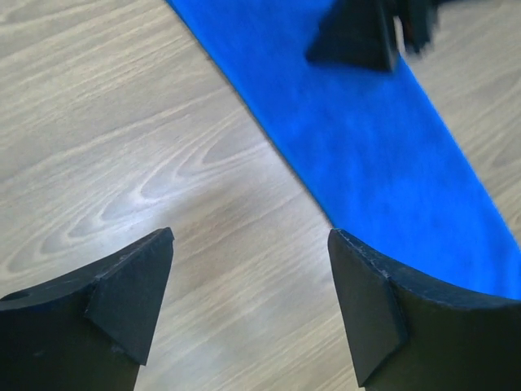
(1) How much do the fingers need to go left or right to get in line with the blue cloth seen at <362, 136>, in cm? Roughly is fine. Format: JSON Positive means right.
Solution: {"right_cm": 10}
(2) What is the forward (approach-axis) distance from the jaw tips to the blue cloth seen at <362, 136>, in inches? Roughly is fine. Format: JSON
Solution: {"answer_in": 6}
